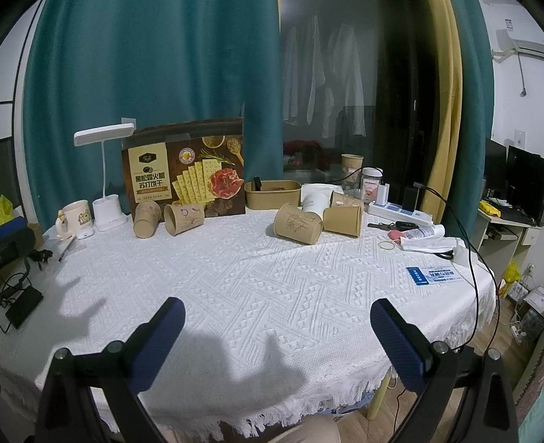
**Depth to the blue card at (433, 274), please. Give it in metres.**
The blue card at (433, 274) sits 0.337 metres from the camera.

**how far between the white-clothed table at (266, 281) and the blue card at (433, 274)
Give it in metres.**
The white-clothed table at (266, 281) and the blue card at (433, 274) sit about 0.320 metres from each other.

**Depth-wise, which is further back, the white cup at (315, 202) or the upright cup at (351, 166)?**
Between the white cup at (315, 202) and the upright cup at (351, 166), the more distant from the lens is the upright cup.

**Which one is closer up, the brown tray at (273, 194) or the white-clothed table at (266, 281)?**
The brown tray at (273, 194) and the white-clothed table at (266, 281) differ in depth, and the closer of them is the white-clothed table.

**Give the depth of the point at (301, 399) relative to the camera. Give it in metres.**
The point at (301, 399) sits 0.191 metres from the camera.

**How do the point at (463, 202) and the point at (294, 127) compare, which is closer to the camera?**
Of the point at (463, 202) and the point at (294, 127), the shallower in depth is the point at (463, 202).

